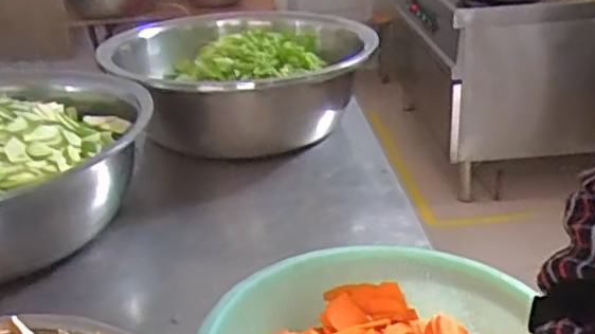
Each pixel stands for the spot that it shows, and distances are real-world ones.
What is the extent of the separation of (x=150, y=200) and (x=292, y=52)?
1.486ft

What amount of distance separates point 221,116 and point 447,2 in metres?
1.521

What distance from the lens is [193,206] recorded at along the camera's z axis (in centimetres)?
115.3

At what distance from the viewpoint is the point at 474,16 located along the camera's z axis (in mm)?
2403

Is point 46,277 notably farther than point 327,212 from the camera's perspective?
No

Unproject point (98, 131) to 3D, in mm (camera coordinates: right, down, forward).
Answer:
(-321, -57, 1099)

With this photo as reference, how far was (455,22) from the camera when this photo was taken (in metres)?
2.427

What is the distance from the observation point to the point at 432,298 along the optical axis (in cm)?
75.4

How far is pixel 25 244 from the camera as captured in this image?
91.7 cm

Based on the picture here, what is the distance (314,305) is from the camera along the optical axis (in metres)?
0.764

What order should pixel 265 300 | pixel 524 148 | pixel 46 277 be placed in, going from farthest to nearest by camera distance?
pixel 524 148
pixel 46 277
pixel 265 300

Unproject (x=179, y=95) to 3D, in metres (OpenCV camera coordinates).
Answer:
(-0.201, -0.122, 1.158)

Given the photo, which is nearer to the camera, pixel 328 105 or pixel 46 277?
pixel 46 277

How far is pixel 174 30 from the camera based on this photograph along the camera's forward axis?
1.473 meters

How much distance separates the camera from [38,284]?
93.4 cm

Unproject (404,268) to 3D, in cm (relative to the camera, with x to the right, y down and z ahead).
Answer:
(12.1, 11.5, 76.8)

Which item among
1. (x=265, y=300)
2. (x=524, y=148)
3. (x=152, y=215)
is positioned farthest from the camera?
(x=524, y=148)

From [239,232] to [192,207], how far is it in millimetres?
100

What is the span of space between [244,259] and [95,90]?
44.4 cm

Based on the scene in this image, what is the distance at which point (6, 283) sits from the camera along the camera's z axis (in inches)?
37.08

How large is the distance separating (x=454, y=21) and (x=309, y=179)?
56.57 inches

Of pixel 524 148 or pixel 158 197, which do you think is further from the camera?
pixel 524 148

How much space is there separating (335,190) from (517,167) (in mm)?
1735
